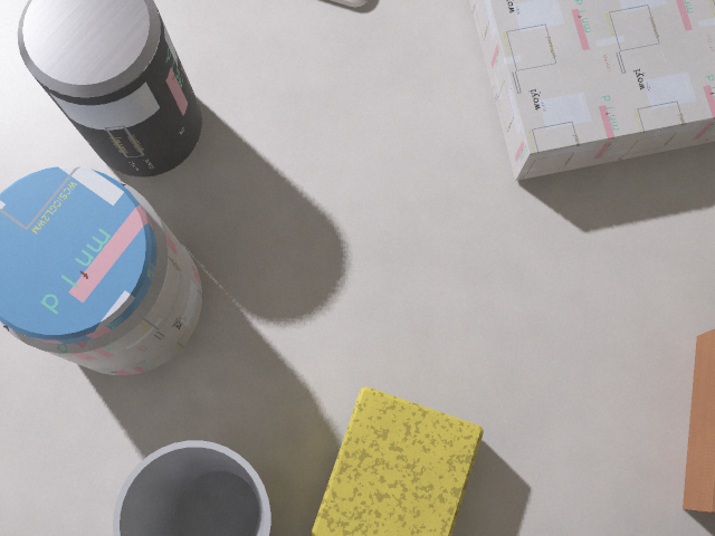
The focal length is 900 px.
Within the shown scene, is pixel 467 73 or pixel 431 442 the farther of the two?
pixel 467 73

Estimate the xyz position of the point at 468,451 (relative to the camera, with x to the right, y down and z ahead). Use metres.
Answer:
(0.056, 0.092, 0.451)

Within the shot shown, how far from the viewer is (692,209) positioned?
1.702ft

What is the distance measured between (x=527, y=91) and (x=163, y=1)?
230mm

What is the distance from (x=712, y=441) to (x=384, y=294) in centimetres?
18.7

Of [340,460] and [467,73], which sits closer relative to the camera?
[340,460]

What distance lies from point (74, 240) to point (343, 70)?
0.214 m

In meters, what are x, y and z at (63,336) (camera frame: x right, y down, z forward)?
(-0.126, 0.029, 0.384)

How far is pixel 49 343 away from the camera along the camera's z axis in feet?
1.310

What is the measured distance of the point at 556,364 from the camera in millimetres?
499

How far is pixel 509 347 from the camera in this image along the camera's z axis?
50.1cm

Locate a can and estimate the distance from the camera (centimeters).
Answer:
[114, 79], 40.7 centimeters

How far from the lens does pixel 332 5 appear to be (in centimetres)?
54.8

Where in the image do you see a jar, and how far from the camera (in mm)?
(94, 273), 389 mm

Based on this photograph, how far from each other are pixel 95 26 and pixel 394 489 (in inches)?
10.37

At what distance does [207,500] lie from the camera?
479 mm

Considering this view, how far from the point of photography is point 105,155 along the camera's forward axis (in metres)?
0.494

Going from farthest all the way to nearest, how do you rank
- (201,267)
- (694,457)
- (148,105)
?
(201,267), (694,457), (148,105)

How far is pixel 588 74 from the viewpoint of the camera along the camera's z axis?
48.8cm
